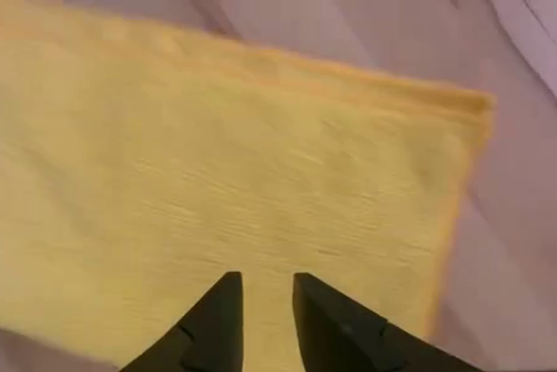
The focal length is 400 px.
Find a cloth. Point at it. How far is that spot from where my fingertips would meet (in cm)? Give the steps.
Where the fingertips would meet: at (277, 291), depth ≈ 10.9 cm
Cloth: at (154, 186), depth ≈ 18.8 cm
Forward = object depth - fingertip depth = 18.8 - 10.9 = 7.9 cm
Right of the fingertips ≈ -4.9 cm
Down from the fingertips ≈ -3.6 cm
Distance = √(forward² + right² + down²) = √(7.9² + (-4.9)² + (-3.6)²) = 10.0 cm
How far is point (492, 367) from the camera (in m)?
0.168
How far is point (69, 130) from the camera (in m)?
0.194
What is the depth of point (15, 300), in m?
0.191
